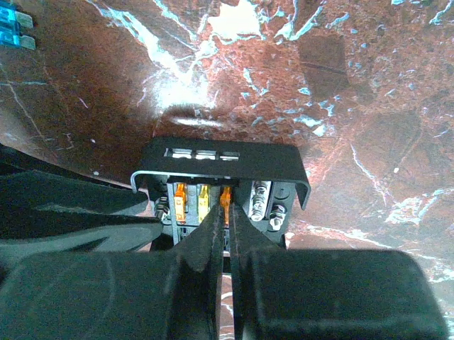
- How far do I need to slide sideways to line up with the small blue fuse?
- Roughly 0.087 m left.
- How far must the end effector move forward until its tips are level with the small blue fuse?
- About 0.044 m.
